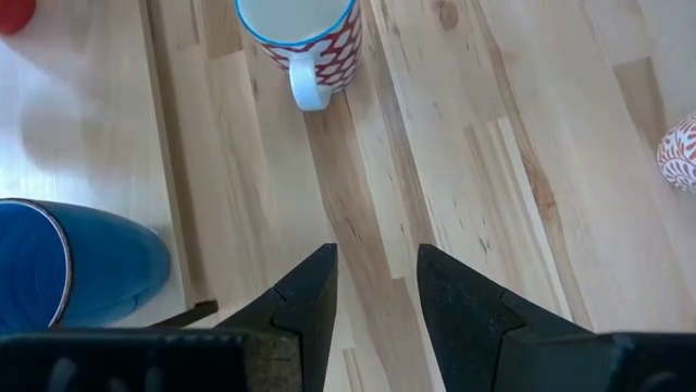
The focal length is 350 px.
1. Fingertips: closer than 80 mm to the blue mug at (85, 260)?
no
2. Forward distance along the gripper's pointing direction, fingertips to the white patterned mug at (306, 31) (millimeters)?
roughly 152 mm
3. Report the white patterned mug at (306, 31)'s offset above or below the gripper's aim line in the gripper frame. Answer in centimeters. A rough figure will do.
up by 8 cm
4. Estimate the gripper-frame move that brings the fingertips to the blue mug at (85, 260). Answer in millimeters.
left by 155 mm / down by 41 mm / forward by 70 mm
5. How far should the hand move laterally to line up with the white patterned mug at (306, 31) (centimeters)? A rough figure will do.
left by 4 cm
